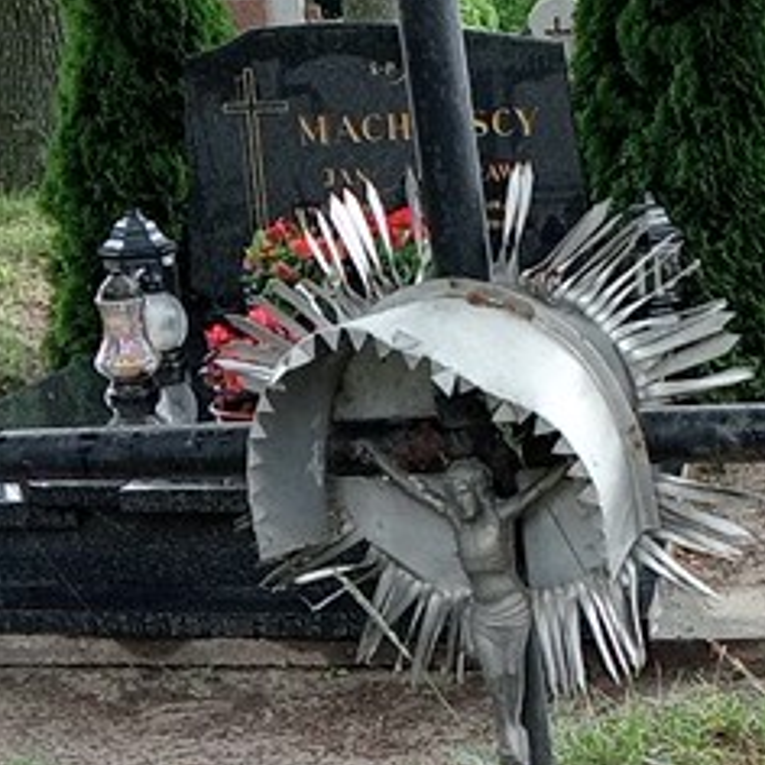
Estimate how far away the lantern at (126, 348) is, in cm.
395.0
